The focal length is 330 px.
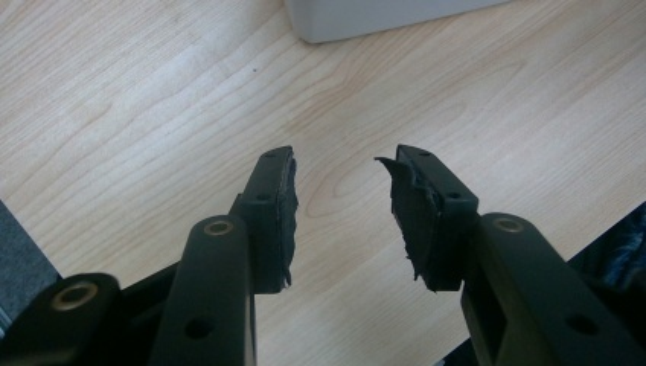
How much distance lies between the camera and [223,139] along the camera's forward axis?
0.20 m

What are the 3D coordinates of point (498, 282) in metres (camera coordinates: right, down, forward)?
(0.034, 0.019, 0.064)

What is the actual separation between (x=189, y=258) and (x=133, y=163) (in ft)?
0.54

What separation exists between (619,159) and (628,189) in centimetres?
2.2

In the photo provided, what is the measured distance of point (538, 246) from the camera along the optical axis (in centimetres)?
6.9

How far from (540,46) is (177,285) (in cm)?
25.8

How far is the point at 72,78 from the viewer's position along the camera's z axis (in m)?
0.20

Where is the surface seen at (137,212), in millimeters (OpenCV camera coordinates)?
(-114, 18, 202)

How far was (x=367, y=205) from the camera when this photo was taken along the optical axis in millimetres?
212

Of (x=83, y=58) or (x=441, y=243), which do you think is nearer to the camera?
(x=441, y=243)

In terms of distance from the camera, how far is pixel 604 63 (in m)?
0.22

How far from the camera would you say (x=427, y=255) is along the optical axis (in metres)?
0.09

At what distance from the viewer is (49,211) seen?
19.8 cm

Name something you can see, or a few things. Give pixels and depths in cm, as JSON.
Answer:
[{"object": "box", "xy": [381, 17], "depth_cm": 20.4}]

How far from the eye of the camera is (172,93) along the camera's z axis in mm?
202

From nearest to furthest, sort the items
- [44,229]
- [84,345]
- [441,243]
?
[84,345] → [441,243] → [44,229]

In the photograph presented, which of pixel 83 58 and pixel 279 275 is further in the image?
pixel 83 58

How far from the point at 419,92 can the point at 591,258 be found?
22.3 cm
